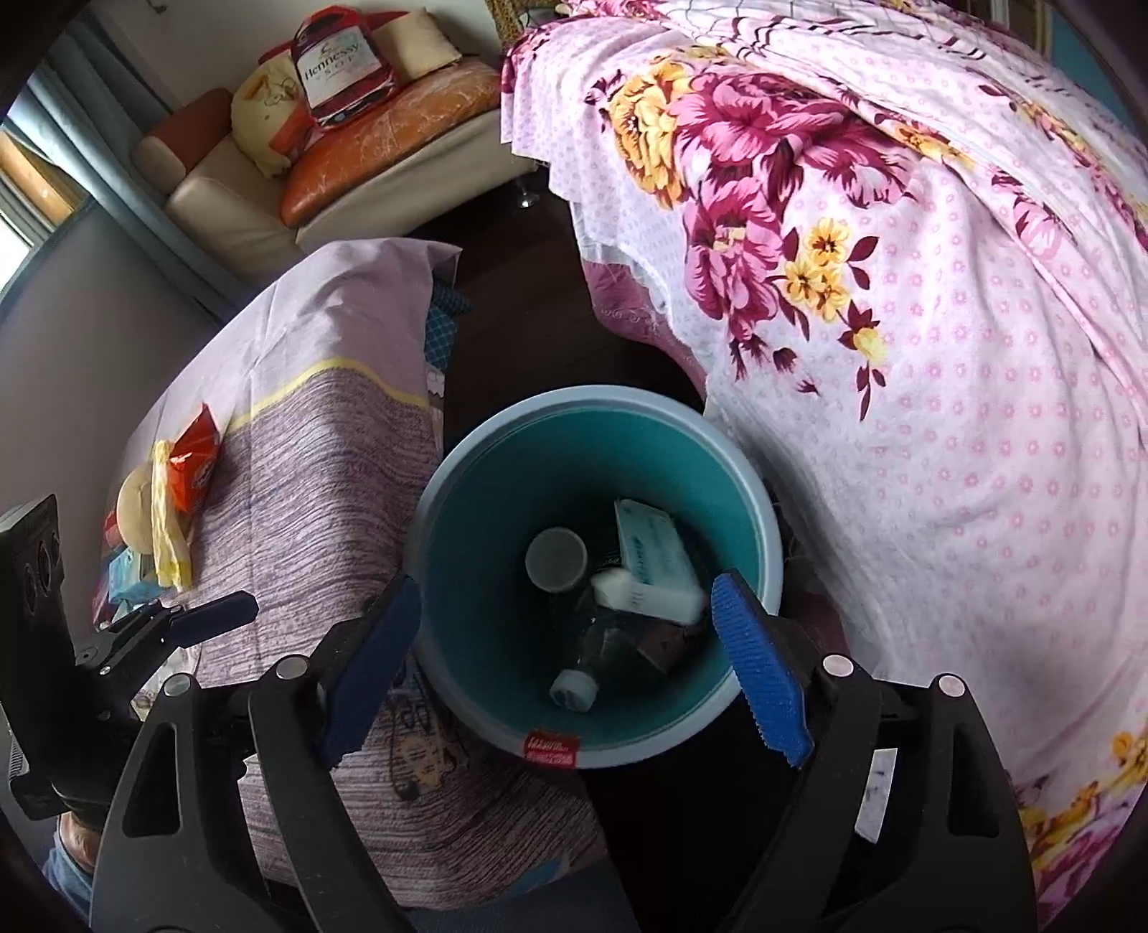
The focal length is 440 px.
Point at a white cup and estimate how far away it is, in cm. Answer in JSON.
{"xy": [557, 560], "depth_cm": 39.6}
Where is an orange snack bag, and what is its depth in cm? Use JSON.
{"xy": [196, 460], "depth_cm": 25.9}
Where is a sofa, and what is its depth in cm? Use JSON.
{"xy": [345, 166], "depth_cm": 77.3}
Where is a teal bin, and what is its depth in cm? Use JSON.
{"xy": [431, 546], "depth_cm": 28.4}
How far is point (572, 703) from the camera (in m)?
0.28
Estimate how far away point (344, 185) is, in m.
0.79
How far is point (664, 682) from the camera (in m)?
0.30
